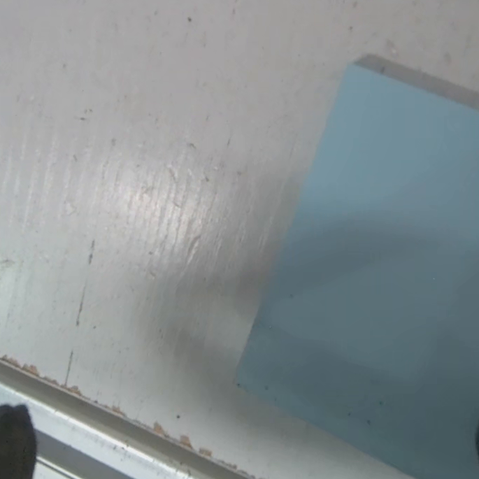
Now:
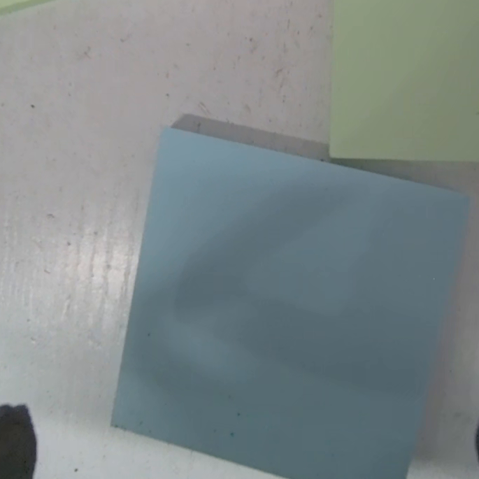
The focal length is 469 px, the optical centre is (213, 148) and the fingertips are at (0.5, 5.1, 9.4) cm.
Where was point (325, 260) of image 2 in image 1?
out of view
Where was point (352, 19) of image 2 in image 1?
out of view
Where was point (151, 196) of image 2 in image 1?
[318, 142]
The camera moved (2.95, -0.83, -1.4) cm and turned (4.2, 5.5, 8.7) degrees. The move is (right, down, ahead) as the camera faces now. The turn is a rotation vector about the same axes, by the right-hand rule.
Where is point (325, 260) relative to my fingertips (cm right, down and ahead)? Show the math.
Same point in image 1: out of view, so can't triangulate
Estimated depth ≈ 11.3 cm
Right of the camera ≈ 2.7 cm
Down from the camera ≈ 2.5 cm
Offset = (right, down, depth) - fingertips = (2.7, 2.5, 11.3) - (0.5, 5.1, 9.4) = (2.2, -2.6, 1.9) cm
Between the fingers? no
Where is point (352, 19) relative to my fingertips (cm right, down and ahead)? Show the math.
Same point in image 1: out of view, so can't triangulate
Estimated depth ≈ 11.5 cm
Right of the camera ≈ 3.4 cm
Down from the camera ≈ -3.0 cm
Offset = (right, down, depth) - fingertips = (3.4, -3.0, 11.5) - (0.5, 5.1, 9.4) = (2.9, -8.1, 2.1) cm
Between the fingers? no
